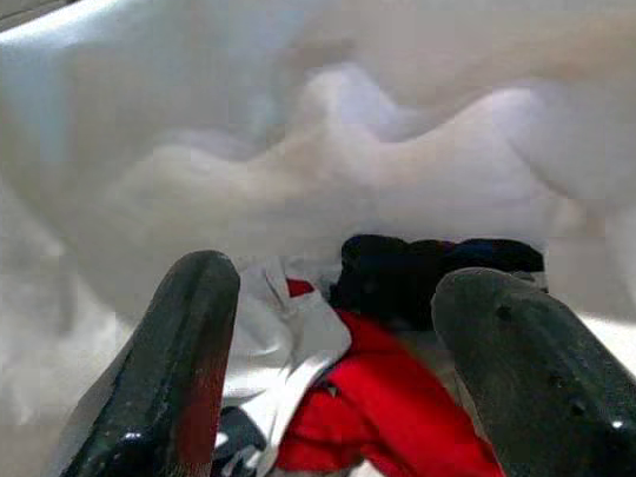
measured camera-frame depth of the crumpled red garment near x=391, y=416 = 338 mm
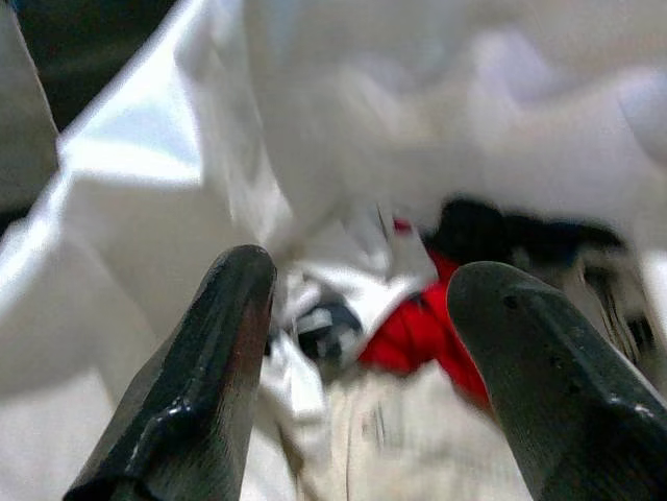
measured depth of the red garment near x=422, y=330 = 370 mm
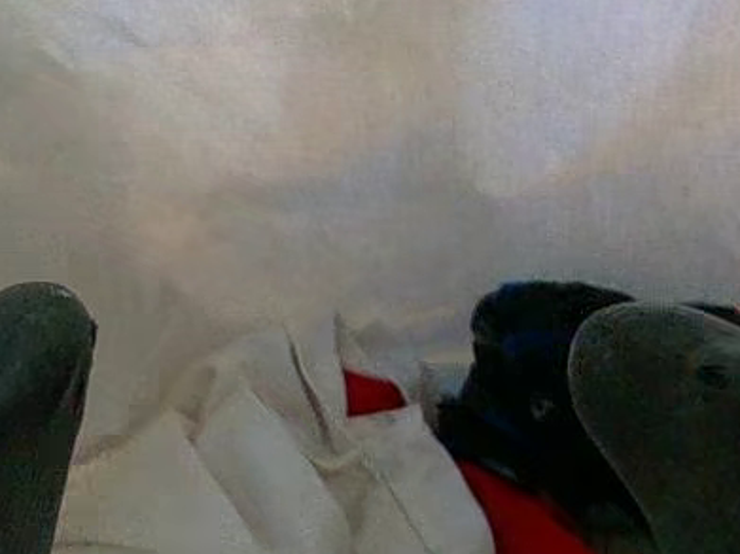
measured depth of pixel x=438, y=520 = 184 mm
